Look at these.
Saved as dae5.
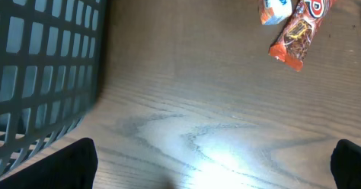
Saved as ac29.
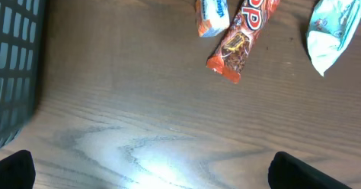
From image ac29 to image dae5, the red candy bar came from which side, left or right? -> left
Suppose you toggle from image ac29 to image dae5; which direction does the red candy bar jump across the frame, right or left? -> right
